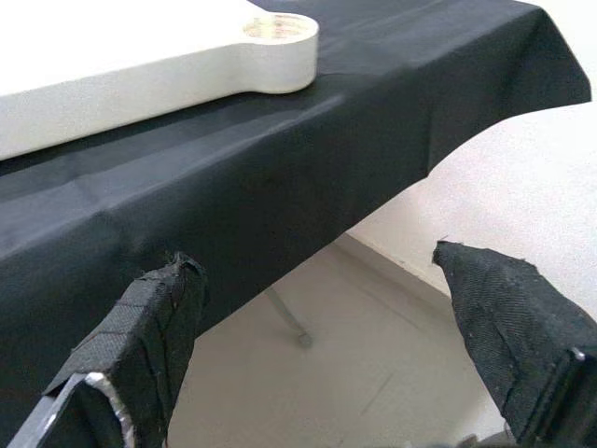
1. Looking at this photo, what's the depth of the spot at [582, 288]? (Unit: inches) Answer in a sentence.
In camera coordinates, the spot at [582, 288] has a depth of 25.0 inches.
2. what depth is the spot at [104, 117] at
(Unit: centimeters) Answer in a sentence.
The camera sees the spot at [104, 117] at a depth of 21.8 centimeters.
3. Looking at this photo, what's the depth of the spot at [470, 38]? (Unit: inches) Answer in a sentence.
The spot at [470, 38] lies at roughly 12.9 inches from the camera.
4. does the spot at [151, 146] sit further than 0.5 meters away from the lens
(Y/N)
N
